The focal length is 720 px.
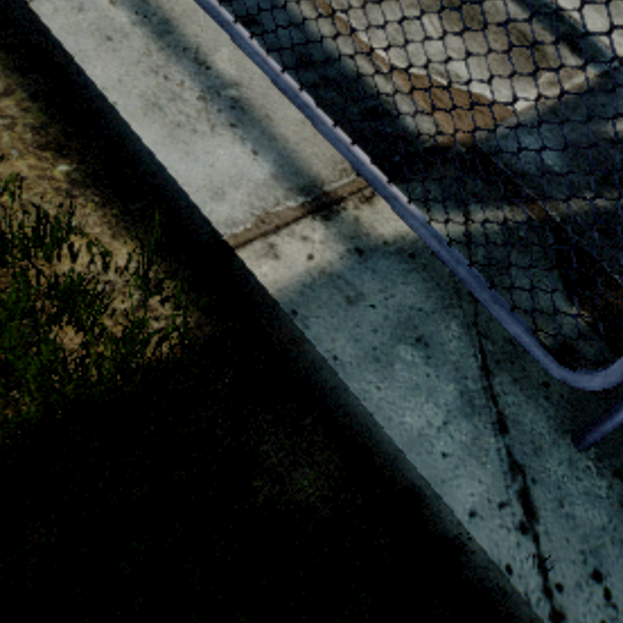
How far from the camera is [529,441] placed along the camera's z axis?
2.47 metres

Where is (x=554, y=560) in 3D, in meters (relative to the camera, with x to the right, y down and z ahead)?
(0.74, 0.73, 2.26)

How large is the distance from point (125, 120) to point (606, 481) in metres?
2.12

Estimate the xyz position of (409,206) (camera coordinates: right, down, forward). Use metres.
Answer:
(0.37, -0.40, 2.63)

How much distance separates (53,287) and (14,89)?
1.01 meters

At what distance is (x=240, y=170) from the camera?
2705 millimetres

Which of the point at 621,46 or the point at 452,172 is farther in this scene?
the point at 621,46

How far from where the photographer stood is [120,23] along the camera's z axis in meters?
2.93

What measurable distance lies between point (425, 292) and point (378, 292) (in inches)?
7.9

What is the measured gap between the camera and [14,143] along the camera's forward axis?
2647 millimetres

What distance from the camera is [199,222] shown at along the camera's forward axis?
257 centimetres

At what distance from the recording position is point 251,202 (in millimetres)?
2636

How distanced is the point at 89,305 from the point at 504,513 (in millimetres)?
1416

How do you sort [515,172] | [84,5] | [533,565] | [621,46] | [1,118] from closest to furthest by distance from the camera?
[533,565]
[1,118]
[84,5]
[515,172]
[621,46]

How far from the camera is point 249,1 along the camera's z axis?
3343mm

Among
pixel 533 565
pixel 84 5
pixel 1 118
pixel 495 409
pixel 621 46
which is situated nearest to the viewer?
pixel 533 565

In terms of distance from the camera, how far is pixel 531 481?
93.9 inches

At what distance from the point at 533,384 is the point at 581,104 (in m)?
2.07

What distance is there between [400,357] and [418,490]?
428mm

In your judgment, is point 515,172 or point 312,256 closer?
point 312,256

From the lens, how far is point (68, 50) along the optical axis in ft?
9.01

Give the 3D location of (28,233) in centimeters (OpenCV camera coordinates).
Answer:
(-86, -26, 228)

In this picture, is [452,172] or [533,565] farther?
[452,172]
